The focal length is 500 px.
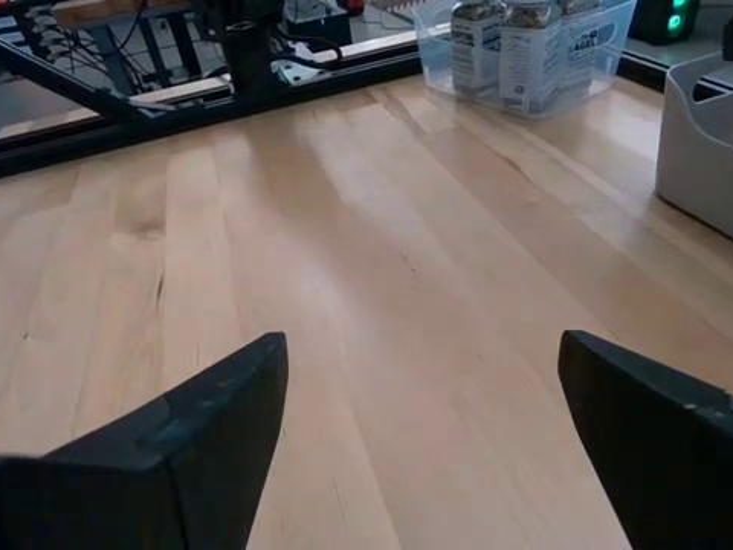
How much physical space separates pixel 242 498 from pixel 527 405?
0.606ft

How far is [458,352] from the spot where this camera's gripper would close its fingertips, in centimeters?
16.5

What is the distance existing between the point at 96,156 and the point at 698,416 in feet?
2.021

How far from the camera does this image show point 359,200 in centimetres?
40.2

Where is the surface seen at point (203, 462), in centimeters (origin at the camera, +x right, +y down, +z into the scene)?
(-2.2, 2.5, 6.7)

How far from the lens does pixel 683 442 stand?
69 millimetres

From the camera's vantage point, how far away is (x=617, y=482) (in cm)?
8.5

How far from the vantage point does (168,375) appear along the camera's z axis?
284 millimetres

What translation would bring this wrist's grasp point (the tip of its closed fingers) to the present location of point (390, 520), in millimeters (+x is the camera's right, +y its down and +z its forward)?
(-3, 82, 96)

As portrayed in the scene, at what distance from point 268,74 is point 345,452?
0.481 m

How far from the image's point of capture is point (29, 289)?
0.368m

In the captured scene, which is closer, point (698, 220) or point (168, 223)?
point (698, 220)

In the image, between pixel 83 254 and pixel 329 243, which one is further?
pixel 83 254

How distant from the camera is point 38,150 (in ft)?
1.792

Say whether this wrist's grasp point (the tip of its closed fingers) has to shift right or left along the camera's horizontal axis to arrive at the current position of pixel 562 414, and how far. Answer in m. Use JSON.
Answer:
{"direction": "right", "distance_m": 0.079}

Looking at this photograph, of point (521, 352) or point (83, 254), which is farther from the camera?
point (83, 254)

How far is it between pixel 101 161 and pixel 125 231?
0.175 m

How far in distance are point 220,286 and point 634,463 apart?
0.298 metres

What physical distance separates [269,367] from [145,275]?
0.305 m

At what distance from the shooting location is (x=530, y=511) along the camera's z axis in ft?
0.653

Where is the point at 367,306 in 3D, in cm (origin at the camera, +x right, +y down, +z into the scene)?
(0.1, 1.9, 30.6)

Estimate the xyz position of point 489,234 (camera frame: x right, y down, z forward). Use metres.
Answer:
(0.086, -0.028, 0.345)

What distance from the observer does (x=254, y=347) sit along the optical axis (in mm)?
96

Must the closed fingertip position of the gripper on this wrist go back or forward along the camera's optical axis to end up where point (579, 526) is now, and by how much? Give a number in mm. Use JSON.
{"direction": "forward", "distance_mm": 83}

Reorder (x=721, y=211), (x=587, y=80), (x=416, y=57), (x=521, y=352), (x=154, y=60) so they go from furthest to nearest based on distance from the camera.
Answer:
1. (x=154, y=60)
2. (x=416, y=57)
3. (x=587, y=80)
4. (x=721, y=211)
5. (x=521, y=352)

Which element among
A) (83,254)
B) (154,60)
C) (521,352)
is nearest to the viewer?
(521,352)

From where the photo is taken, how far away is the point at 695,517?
6.8 centimetres
